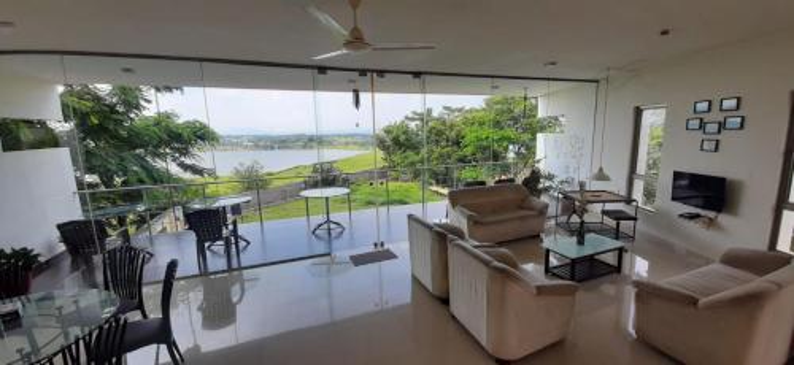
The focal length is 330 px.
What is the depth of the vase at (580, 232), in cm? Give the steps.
Opposite edges: (581, 218), (581, 245)
Actual span ≈ 32.2 cm
Span in the image = 245 − 218 = 27 px
Depth = focal length × actual span ÷ span in the image = 330 × 32.2 ÷ 27 = 393.6 cm
